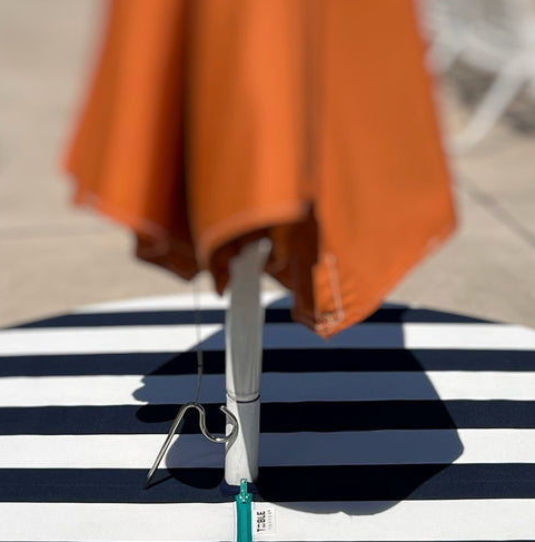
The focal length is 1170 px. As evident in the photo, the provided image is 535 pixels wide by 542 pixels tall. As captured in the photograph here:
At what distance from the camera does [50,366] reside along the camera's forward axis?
122 inches

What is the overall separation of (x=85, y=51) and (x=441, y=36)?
10.3ft

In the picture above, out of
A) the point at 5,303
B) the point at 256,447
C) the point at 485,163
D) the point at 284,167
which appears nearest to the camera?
the point at 284,167

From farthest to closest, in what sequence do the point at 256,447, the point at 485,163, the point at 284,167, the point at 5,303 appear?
the point at 485,163
the point at 5,303
the point at 256,447
the point at 284,167

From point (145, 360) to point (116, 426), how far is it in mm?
366

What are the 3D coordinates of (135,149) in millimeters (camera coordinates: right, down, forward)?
(-208, -188, 1846)

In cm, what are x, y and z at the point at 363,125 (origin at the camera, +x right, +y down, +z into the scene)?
(15, -23, 192)

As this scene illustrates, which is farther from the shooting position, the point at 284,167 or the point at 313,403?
the point at 313,403

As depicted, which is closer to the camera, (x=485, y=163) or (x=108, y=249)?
(x=108, y=249)

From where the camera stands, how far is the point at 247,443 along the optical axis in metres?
2.50

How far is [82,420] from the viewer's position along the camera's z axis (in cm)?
283

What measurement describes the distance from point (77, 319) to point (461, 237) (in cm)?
342

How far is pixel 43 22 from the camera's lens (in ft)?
37.0

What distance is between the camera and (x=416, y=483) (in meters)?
2.56

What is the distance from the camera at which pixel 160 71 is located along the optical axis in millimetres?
1829

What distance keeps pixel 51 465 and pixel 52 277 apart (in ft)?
11.0

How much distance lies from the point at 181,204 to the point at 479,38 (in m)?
7.05

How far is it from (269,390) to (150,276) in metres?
3.08

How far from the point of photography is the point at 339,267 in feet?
6.35

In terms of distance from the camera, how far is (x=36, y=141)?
8.05 meters

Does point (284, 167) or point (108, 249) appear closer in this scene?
point (284, 167)

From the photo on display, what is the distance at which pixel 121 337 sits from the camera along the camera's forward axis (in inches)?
129

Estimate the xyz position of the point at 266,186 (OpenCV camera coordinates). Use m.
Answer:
(0.00, -0.12, 1.72)
